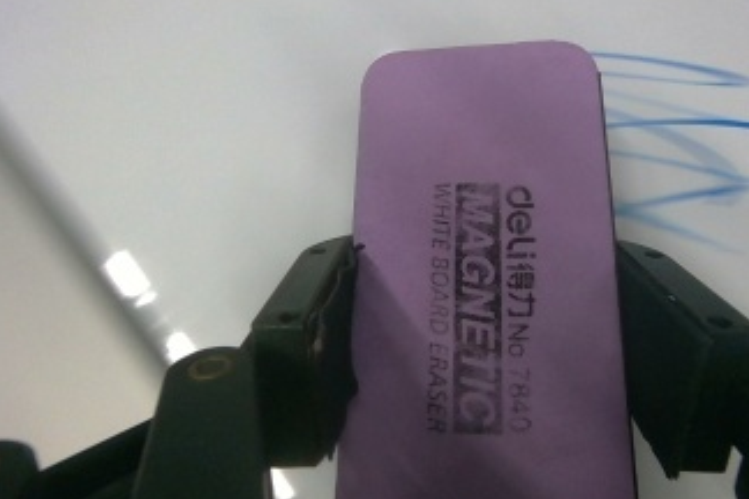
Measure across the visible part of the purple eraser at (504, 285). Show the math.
Physical span ≈ 4.3 cm
Edge pixels: (357, 285), (616, 285)
Span in the image = 616 - 357 = 259 px
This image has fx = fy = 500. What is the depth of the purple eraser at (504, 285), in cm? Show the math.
Distance from the camera = focal length * physical span / span in the image = 500 * 4.3 / 259 = 8.3 cm
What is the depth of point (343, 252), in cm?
8.9
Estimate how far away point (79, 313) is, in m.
0.120
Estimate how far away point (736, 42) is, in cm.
13.9
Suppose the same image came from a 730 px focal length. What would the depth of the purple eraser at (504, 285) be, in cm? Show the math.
Distance from the camera = focal length * physical span / span in the image = 730 * 4.3 / 259 = 12.1 cm
